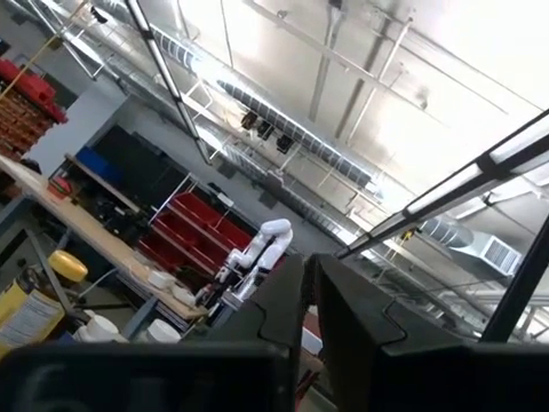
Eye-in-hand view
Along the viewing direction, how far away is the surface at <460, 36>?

Somewhere near 2378 mm.

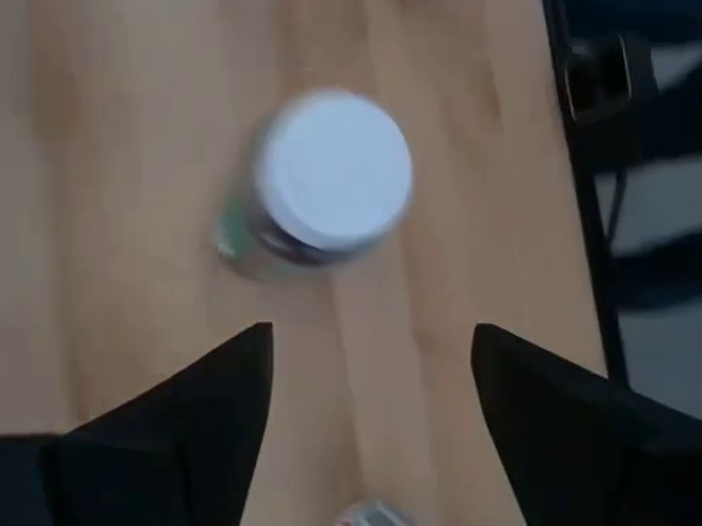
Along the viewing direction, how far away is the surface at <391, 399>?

Somewhere near 277 mm.

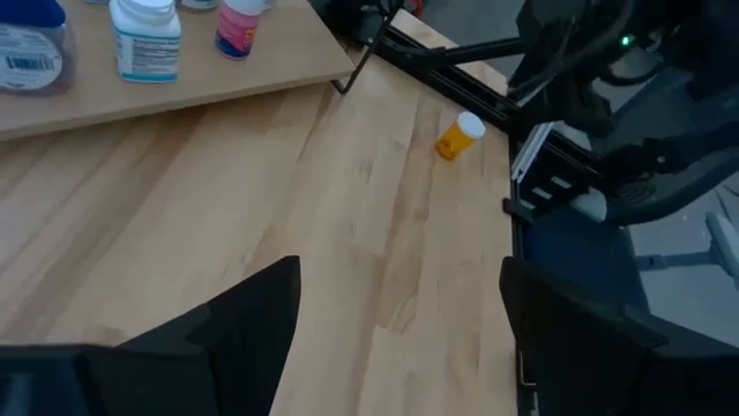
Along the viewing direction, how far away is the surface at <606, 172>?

Somewhere near 751 mm.

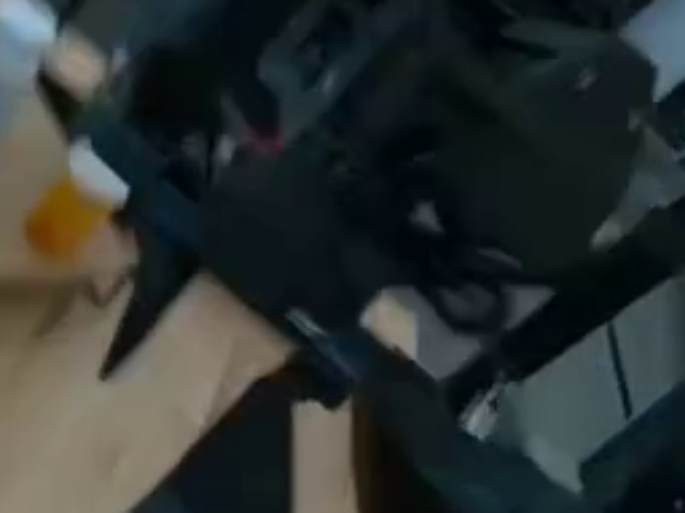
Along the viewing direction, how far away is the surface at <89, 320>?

Somewhere near 616 mm.

